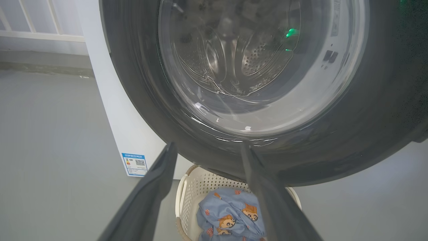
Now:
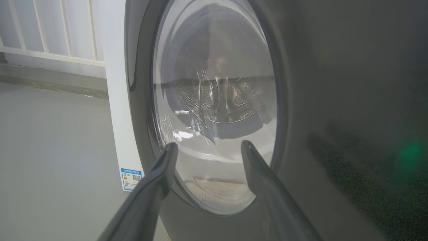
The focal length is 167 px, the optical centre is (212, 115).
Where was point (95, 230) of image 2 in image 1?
[102, 219]
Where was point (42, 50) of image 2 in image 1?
[29, 30]
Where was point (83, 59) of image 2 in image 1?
[73, 35]
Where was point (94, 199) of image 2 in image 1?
[98, 186]
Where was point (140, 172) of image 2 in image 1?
[143, 156]
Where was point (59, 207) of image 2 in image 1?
[61, 196]
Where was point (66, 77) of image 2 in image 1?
[59, 58]
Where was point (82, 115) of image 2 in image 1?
[79, 97]
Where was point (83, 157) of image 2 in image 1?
[83, 142]
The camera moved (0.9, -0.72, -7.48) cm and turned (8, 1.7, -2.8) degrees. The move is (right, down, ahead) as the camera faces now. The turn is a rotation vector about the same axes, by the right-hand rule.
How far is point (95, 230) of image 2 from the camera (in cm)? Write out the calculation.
Same point in image 1: (102, 219)
Lens distortion: too large to triangulate
Estimated depth ≈ 46.7 cm
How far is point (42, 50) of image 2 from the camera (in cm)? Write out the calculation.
Same point in image 1: (29, 30)
Lens distortion: too large to triangulate
Estimated depth ≈ 98.2 cm
